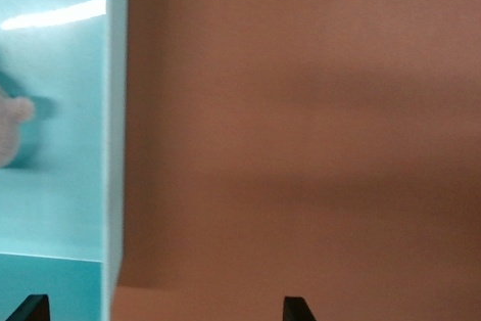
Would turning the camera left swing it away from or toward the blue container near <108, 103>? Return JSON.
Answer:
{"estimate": "toward"}
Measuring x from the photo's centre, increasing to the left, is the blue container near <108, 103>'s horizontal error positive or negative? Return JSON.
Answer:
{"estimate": "positive"}
